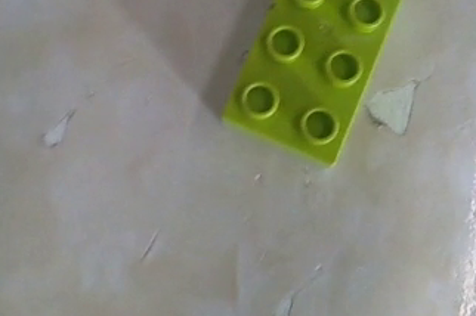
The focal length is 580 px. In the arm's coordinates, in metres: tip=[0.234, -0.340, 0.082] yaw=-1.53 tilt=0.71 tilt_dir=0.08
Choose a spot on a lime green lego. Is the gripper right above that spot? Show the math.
Lime green lego: pixel (324, 36)
Spot straight below the gripper: (243, 259)
Offset right in the picture ≈ 0.021 m
Offset up in the picture ≈ 0.056 m
Picture right, in the arm's axes = (cos(yaw), sin(yaw)) = (cos(-1.53), sin(-1.53)) = (0.041, -0.999)
Picture up, in the arm's axes = (-sin(yaw), cos(yaw)) = (0.999, 0.041)
Move = offset right × picture right + offset up × picture up = 0.021 × (0.041, -0.999) + 0.056 × (0.999, 0.041) = (0.057, -0.019) m
New position = tip + move = (0.234, -0.340) + (0.057, -0.019) = (0.291, -0.359) m
Length of the move = √(0.057² + (-0.019)²) = 0.060 m
Lined up (within 0.02 m)? 0.060 ≥ 0.02, so no
